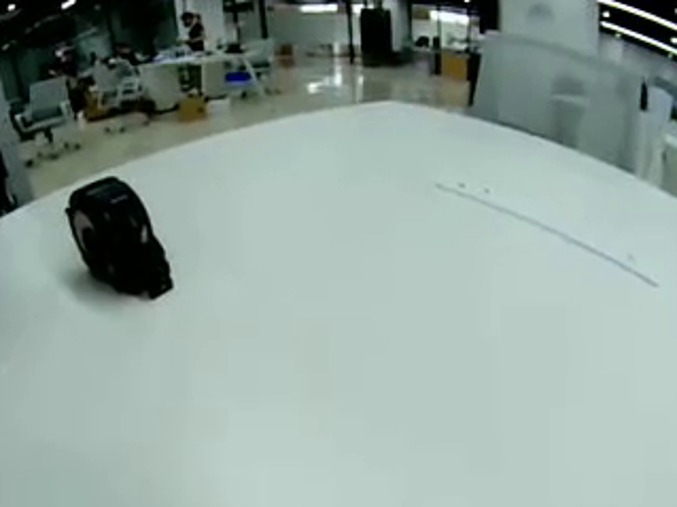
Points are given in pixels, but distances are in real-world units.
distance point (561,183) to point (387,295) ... 0.476m.
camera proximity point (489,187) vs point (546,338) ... Point (546,338).
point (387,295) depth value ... 0.330m.
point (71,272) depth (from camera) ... 0.342m.
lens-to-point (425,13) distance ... 5.804m.
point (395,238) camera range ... 0.410m.
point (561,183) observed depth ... 0.647m.
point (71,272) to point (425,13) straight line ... 6.701m.
